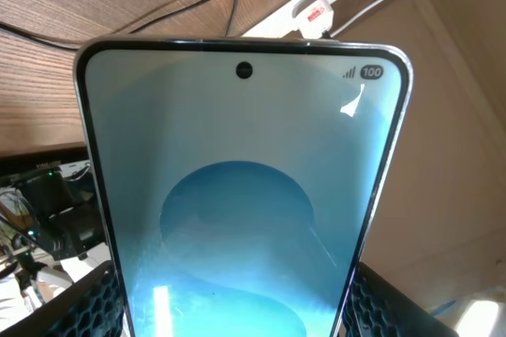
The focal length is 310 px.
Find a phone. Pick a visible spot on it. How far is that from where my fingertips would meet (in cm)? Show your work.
Where the fingertips would meet: at (230, 276), depth ~ 9.5 cm
Phone: at (243, 126), depth ~ 7.0 cm
Ahead = object depth - fingertip depth = 7.0 - 9.5 = -2.5 cm
Right of the fingertips ~ 0.3 cm
Down from the fingertips ~ -4.3 cm
Distance = sqrt(ahead**2 + right**2 + down**2) = sqrt((-2.5)**2 + 0.3**2 + (-4.3)**2) = 5.0 cm
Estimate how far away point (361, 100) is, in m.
0.07
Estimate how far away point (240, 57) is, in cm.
6.4
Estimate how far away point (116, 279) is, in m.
0.09
